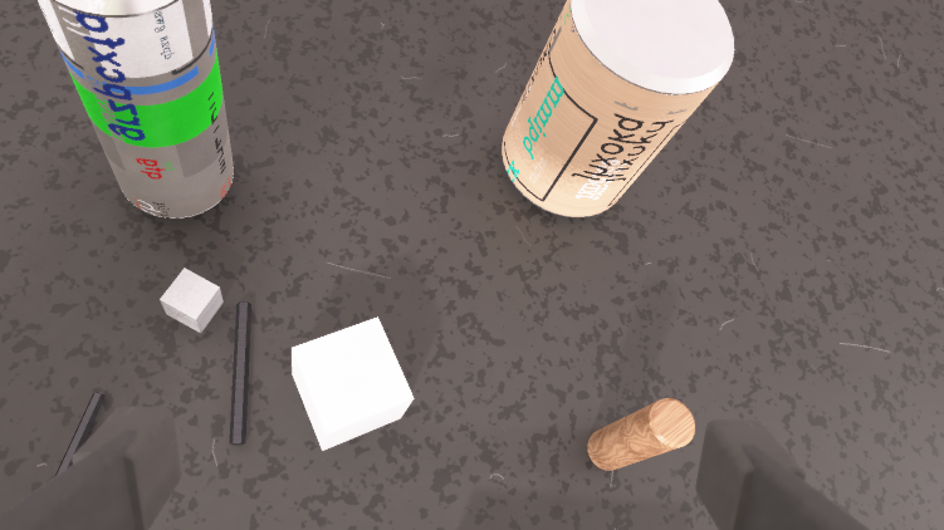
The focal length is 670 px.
Vertical TCP aim correction toward the can located at (151, 97) (wrist cam)	Up.
fingertip-to-driver bit located at (240, 374) distance	18 cm.
left-right and up-down from the gripper axis to the can located at (611, 97)	7 cm to the right, 6 cm up.
fingertip-to-block located at (350, 382) lateral offset	4 cm to the left.
